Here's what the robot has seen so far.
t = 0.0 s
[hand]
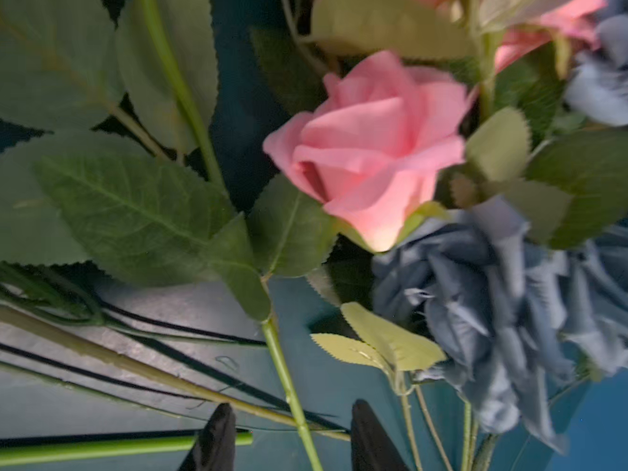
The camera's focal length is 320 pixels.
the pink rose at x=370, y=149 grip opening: 50 mm.
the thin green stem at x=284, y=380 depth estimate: 147 mm.
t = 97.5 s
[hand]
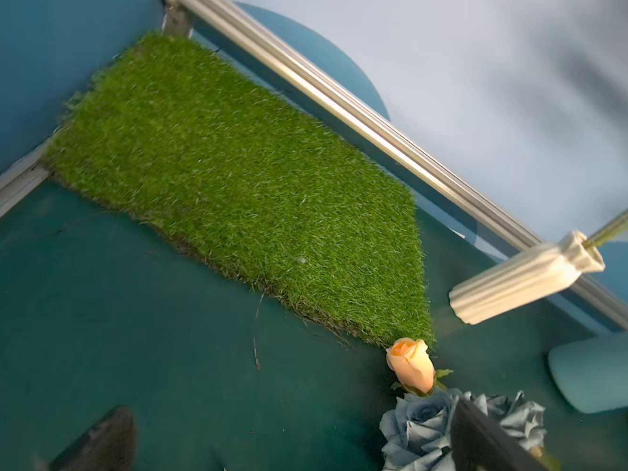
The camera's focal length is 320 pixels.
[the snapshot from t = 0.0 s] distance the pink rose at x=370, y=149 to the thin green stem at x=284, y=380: 108 mm.
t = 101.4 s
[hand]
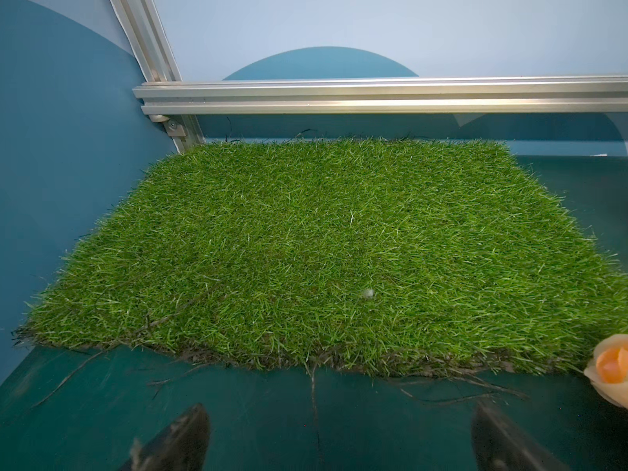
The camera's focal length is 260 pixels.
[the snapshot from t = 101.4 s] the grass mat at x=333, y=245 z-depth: 232 mm.
